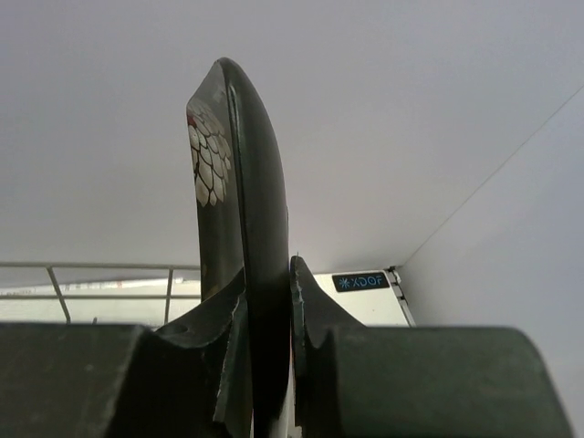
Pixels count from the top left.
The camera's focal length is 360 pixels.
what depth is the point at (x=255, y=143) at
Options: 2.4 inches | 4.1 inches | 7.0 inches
4.1 inches
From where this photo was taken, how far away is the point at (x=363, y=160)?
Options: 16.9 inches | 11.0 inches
16.9 inches
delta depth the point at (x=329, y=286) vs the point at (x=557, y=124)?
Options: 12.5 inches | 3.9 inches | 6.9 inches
6.9 inches
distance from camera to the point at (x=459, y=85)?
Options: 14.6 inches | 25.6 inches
14.6 inches
